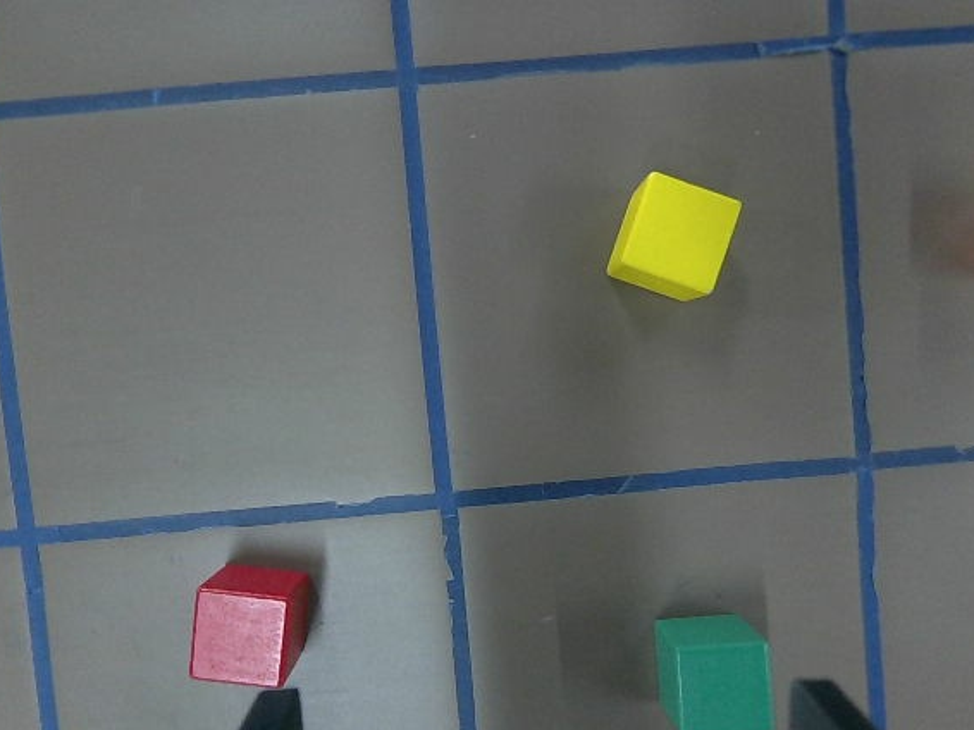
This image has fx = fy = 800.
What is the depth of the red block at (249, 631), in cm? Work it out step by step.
Physical span ≈ 6.2 cm
Edges: (244, 682), (257, 567)
Apparent span = √((257 - 244)² + (682 - 567)²) = 116 px
Depth = focal length · physical span / apparent span = 800 · 6.2 / 116 = 42.8 cm
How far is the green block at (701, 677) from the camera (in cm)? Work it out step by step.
Physical span ≈ 5.8 cm
Edges: (660, 681), (770, 672)
Apparent span = √((770 - 660)² + (681 - 672)²) = 110 px
Depth = focal length · physical span / apparent span = 800 · 5.8 / 110 = 42.2 cm
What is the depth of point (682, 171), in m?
0.448
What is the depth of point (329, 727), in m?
0.462
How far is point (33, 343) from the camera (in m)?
0.446
